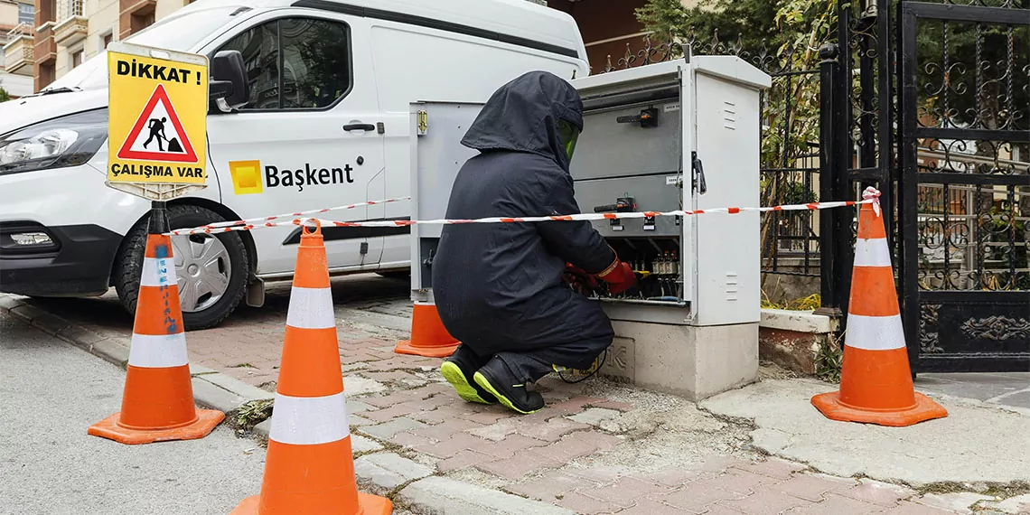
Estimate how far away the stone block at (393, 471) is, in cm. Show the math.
Edge pixels: (359, 482), (433, 470)
Actual span ~ 28.2 cm
Apparent span = sqrt((433 - 359)**2 + (482 - 470)**2) = 75 px
Focal length ~ 800 px
Distance from the camera = focal length * actual span / apparent span = 800 * 28.2 / 75 = 300.8 cm
